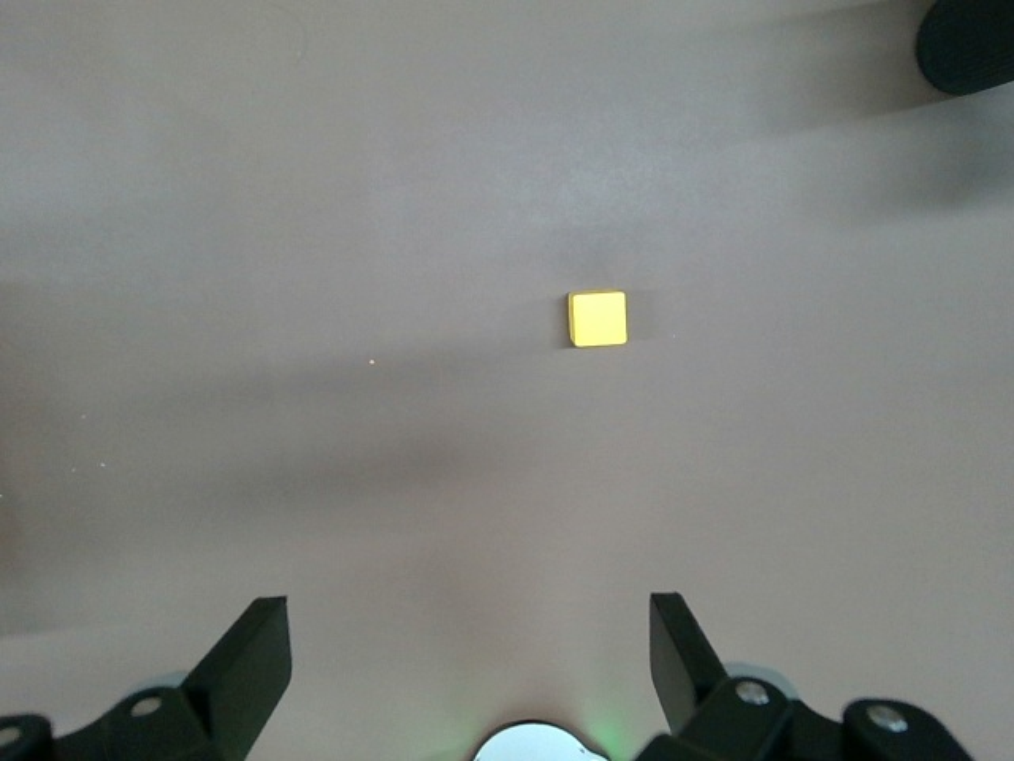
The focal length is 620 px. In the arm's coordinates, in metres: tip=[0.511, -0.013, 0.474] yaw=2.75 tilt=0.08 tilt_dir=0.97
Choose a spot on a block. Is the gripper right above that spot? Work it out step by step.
Block: pixel (596, 313)
Spot straight below the gripper: (503, 352)
Offset right in the picture ≈ 0.090 m
Offset up in the picture ≈ 0.045 m
Picture right, in the arm's axes = (cos(yaw), sin(yaw)) = (cos(2.75), sin(2.75)) = (-0.924, 0.382)
Picture up, in the arm's axes = (-sin(yaw), cos(yaw)) = (-0.382, -0.924)
Move = offset right × picture right + offset up × picture up = 0.090 × (-0.924, 0.382) + 0.045 × (-0.382, -0.924) = (-0.100, -0.007) m
Goal = tip + move = (0.511, -0.013) + (-0.100, -0.007) = (0.411, -0.020) m
Distance to move = √((-0.100)² + (-0.007)²) = 0.100 m
Lined up (within 0.02 m)? 0.100 ≥ 0.02, so no
